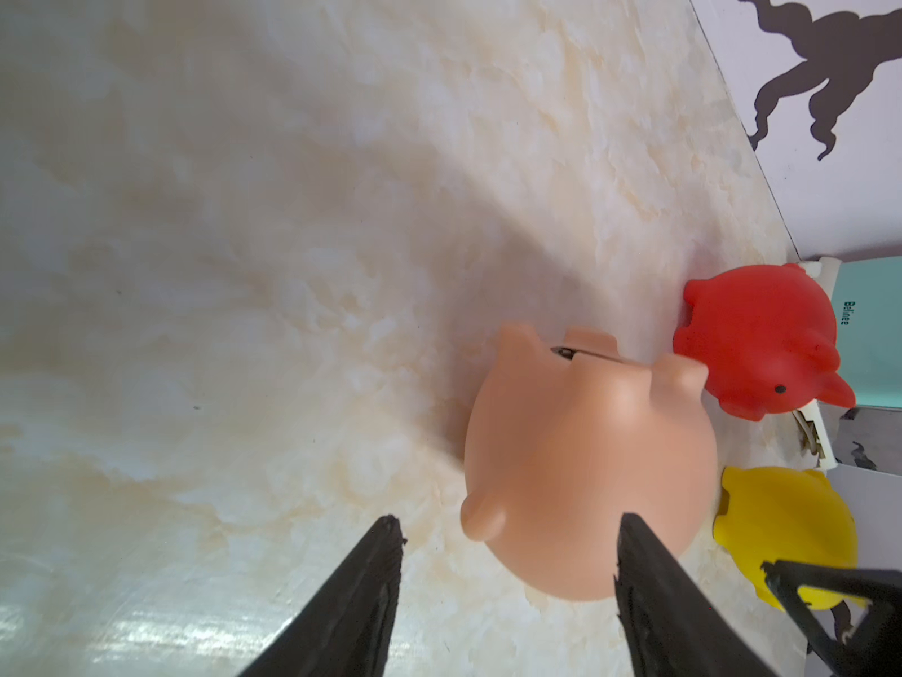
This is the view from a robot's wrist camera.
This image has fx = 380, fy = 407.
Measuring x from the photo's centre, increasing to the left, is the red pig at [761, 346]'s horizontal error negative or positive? Negative
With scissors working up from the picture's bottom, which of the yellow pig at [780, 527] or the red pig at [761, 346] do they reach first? The yellow pig
